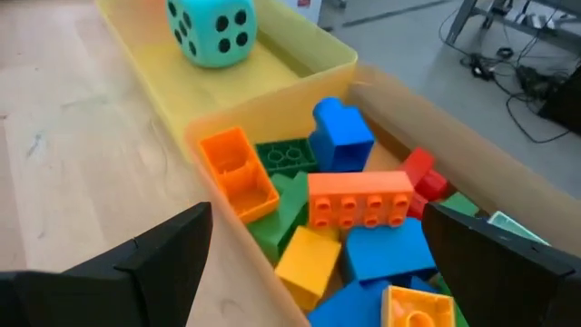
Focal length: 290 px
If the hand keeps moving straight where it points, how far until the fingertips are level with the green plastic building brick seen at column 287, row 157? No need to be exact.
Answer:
Approx. 14 cm.
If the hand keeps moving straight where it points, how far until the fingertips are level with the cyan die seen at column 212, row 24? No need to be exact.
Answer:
Approx. 25 cm.
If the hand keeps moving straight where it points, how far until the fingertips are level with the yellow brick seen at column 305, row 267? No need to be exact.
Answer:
Approx. 5 cm.
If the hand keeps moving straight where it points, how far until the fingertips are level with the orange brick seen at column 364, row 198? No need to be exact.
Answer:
Approx. 7 cm.
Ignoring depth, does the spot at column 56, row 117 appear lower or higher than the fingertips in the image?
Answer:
Higher.
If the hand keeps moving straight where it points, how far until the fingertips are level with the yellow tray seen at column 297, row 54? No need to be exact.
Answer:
Approx. 29 cm.
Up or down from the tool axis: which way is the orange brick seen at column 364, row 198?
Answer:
Down.
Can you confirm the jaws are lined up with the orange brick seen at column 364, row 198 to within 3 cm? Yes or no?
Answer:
no
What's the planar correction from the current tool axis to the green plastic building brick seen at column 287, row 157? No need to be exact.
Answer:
Left 1 cm, down 3 cm.
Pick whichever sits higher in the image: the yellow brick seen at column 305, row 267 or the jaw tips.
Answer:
The jaw tips.
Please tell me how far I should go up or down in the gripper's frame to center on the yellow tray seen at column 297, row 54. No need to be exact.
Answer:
Up 6 cm.
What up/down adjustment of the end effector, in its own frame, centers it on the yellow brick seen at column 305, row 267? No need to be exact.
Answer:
Down 7 cm.
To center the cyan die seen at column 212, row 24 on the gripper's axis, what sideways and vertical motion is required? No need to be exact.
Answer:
Left 10 cm, up 9 cm.
